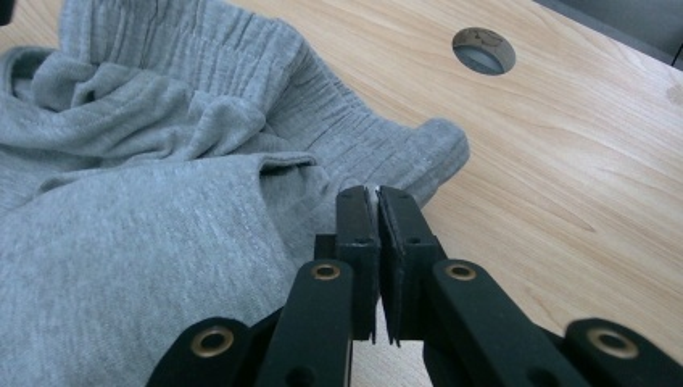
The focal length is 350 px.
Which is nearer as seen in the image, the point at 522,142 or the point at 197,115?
the point at 197,115

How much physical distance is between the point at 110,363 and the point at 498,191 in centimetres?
20.5

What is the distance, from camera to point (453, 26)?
27.4 centimetres

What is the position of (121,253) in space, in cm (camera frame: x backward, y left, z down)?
(-9.9, 6.2, 1.7)

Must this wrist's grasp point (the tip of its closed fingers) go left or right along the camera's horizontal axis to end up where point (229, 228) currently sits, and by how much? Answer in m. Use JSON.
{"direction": "left", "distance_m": 0.043}

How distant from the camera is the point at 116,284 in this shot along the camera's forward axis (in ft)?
0.309

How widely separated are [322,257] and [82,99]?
0.142 metres

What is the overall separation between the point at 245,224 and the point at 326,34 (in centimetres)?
19.4

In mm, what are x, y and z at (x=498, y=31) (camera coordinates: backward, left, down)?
(-277, -126, -129)

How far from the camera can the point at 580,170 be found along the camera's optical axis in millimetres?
227

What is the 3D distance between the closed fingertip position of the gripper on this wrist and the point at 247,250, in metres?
0.039

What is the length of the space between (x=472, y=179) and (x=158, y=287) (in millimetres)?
182

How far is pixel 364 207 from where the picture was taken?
93 mm

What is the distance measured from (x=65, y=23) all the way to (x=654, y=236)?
33.0 cm

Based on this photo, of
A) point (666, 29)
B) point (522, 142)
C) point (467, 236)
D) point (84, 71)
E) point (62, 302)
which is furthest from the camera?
point (666, 29)

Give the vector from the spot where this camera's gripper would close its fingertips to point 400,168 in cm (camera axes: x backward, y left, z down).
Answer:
(-4.9, -1.9, -1.8)

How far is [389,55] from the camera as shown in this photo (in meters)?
0.253

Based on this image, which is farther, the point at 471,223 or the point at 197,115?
the point at 471,223

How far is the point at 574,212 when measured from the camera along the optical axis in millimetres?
213

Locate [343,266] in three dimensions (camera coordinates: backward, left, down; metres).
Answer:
(-0.071, -0.001, 0.015)

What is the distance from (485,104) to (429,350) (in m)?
0.211

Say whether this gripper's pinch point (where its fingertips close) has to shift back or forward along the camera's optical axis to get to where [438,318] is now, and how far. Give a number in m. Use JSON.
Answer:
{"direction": "back", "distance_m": 0.045}

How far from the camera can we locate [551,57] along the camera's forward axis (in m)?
0.270

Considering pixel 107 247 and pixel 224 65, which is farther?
pixel 224 65

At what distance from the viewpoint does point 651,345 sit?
0.054 m

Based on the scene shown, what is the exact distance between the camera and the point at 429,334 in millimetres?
73

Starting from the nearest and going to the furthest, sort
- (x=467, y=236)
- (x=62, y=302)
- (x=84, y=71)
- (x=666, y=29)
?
(x=62, y=302), (x=84, y=71), (x=467, y=236), (x=666, y=29)
